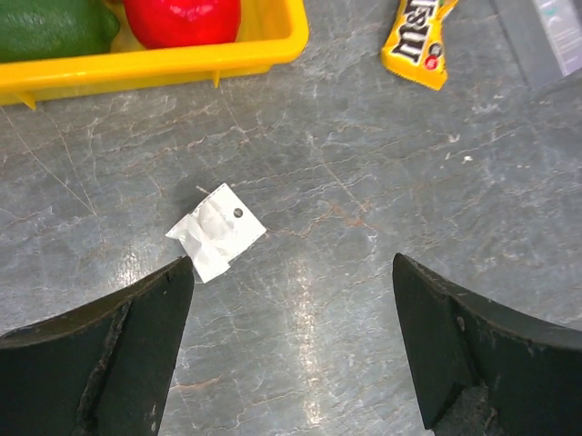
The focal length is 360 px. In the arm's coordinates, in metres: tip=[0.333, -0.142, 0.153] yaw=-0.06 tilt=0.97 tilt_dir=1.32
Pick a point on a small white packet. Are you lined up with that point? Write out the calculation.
Small white packet: at (221, 227)
Spot straight below the gripper: (246, 257)
Offset right in the image ≈ -0.020 m
Offset up in the image ≈ 0.024 m
Image right, in the arm's axes = (cos(yaw), sin(yaw)) = (cos(-0.06), sin(-0.06)) = (0.998, -0.060)
Image up, in the arm's axes = (-sin(yaw), cos(yaw)) = (0.060, 0.998)
Move = offset right · image right + offset up · image up = -0.020 · (0.998, -0.060) + 0.024 · (0.060, 0.998) = (-0.019, 0.025) m
Goal = tip + move = (0.333, -0.142) + (-0.019, 0.025) = (0.314, -0.117) m
Distance to move = √((-0.019)² + 0.025²) = 0.031 m
Lined up (within 0.02 m)? 0.031 ≥ 0.02, so no
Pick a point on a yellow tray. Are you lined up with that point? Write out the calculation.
Yellow tray: at (152, 68)
Spot straight below the gripper: (246, 257)
Offset right in the image ≈ -0.066 m
Offset up in the image ≈ 0.115 m
Image right, in the arm's axes = (cos(yaw), sin(yaw)) = (cos(-0.06), sin(-0.06)) = (0.998, -0.060)
Image up, in the arm's axes = (-sin(yaw), cos(yaw)) = (0.060, 0.998)
Move = offset right · image right + offset up · image up = -0.066 · (0.998, -0.060) + 0.115 · (0.060, 0.998) = (-0.059, 0.119) m
Goal = tip + move = (0.333, -0.142) + (-0.059, 0.119) = (0.274, -0.023) m
Distance to move = √((-0.059)² + 0.119²) = 0.133 m
Lined up (within 0.02 m)? 0.133 ≥ 0.02, so no
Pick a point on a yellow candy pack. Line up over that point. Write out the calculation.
Yellow candy pack: at (413, 52)
Spot straight below the gripper: (246, 257)
Offset right in the image ≈ 0.142 m
Offset up in the image ≈ 0.178 m
Image right, in the arm's axes = (cos(yaw), sin(yaw)) = (cos(-0.06), sin(-0.06)) = (0.998, -0.060)
Image up, in the arm's axes = (-sin(yaw), cos(yaw)) = (0.060, 0.998)
Move = offset right · image right + offset up · image up = 0.142 · (0.998, -0.060) + 0.178 · (0.060, 0.998) = (0.152, 0.169) m
Goal = tip + move = (0.333, -0.142) + (0.152, 0.169) = (0.485, 0.027) m
Distance to move = √(0.152² + 0.169²) = 0.227 m
Lined up already (within 0.02 m)? 0.227 ≥ 0.02, so no
